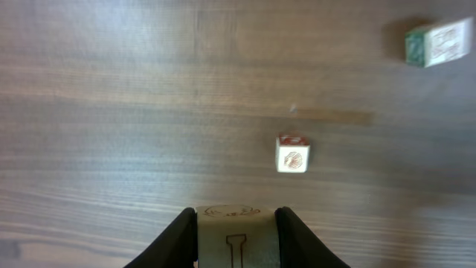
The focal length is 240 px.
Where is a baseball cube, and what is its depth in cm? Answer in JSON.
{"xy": [293, 146], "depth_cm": 24.6}
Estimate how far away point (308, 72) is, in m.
0.245
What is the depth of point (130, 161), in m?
0.300
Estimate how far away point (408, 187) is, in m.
0.286
